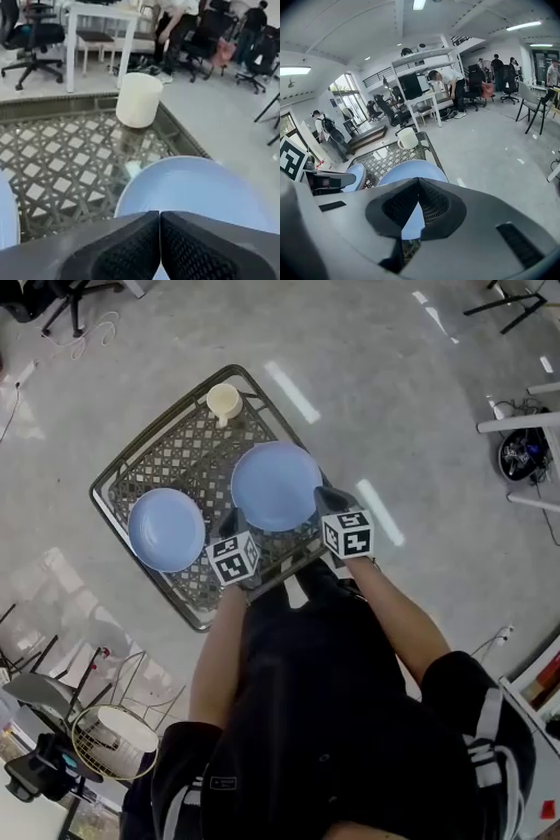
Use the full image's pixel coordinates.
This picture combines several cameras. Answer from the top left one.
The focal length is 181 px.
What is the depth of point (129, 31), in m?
1.463
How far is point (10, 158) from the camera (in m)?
0.250
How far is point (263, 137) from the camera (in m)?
1.830
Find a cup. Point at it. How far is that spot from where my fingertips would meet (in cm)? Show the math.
Where the fingertips would meet: at (169, 206), depth: about 11.0 cm
Cup: at (140, 98), depth: about 33.8 cm
Ahead = object depth - fingertip depth = 33.8 - 11.0 = 22.8 cm
Right of the fingertips: about -3.8 cm
Down from the fingertips: about -10.0 cm
Distance = sqrt(ahead^2 + right^2 + down^2) = sqrt(22.8^2 + (-3.8)^2 + (-10.0)^2) = 25.2 cm
